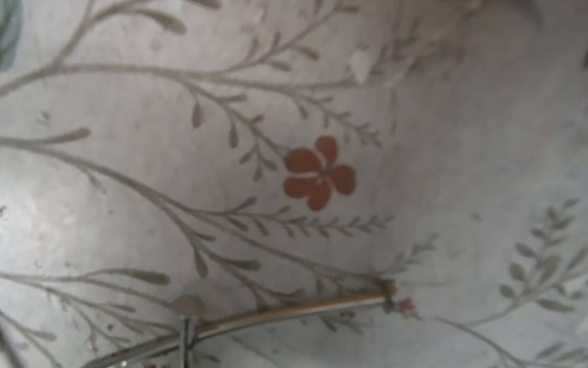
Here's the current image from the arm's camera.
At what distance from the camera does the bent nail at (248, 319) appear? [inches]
3.3
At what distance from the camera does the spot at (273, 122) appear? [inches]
2.8
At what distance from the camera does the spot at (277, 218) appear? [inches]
3.1
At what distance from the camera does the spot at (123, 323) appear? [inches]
3.0
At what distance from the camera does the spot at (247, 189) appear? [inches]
2.9
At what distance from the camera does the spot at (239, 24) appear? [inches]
2.6
